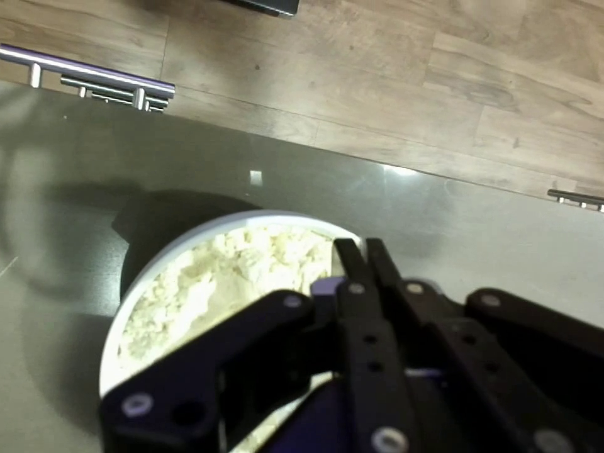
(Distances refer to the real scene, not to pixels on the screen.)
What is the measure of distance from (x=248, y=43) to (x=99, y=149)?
0.99 metres

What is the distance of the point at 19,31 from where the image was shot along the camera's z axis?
3.247 ft

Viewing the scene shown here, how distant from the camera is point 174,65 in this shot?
1.11 metres

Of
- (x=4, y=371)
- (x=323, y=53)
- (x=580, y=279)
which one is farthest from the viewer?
(x=323, y=53)

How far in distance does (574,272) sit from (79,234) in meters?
0.36

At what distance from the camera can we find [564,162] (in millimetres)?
1529

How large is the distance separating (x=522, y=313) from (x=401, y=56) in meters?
1.29

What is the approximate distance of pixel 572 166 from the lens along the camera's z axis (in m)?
1.54

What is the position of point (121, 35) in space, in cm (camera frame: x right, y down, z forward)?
(-42.2, -44.7, 105.9)

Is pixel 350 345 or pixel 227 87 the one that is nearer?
pixel 350 345

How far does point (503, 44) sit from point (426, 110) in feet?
0.99

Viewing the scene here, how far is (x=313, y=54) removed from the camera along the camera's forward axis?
121.2cm

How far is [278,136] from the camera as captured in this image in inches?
48.37

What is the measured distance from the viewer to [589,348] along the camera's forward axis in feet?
0.34

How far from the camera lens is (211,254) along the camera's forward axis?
22.0 cm

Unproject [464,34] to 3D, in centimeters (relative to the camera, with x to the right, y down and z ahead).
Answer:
(45.8, -54.6, 133.7)

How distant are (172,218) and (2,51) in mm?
194

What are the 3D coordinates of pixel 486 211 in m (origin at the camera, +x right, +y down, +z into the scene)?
(0.132, -0.011, 0.341)

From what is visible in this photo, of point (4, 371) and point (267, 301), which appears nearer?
point (267, 301)

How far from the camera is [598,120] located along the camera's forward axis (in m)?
1.54

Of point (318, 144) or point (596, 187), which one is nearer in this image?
point (318, 144)

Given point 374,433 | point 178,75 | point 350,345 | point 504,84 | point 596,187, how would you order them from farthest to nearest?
point 596,187 → point 504,84 → point 178,75 → point 350,345 → point 374,433
